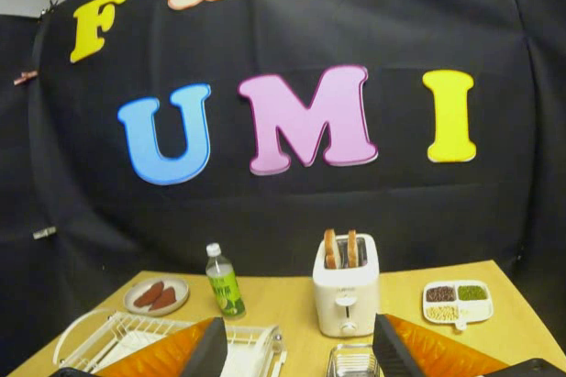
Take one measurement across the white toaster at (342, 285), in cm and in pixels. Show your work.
Actual size ≈ 11.1 cm
Edges: (315, 286), (378, 284)
Size in pixels = sqrt((378 - 315)^2 + (286 - 284)^2) = 63 px
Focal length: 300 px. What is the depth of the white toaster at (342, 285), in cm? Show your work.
Depth = focal length * actual size / size in pixels = 300 * 11.1 / 63 = 52.9 cm
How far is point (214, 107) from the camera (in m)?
0.772
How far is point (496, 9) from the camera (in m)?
0.617
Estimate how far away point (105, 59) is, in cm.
74.8
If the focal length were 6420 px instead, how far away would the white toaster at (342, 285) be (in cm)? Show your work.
Depth = focal length * actual size / size in pixels = 6420 * 11.1 / 63 = 1131.1 cm
